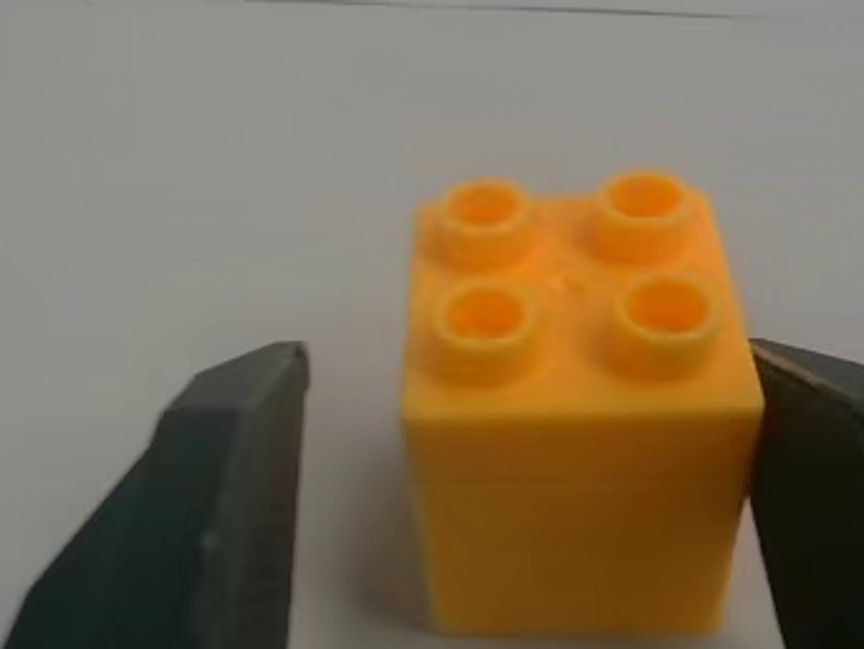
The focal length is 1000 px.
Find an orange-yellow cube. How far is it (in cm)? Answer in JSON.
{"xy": [582, 410], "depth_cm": 8.3}
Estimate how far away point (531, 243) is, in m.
0.098
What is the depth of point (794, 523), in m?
0.081
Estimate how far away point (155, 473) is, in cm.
7.0
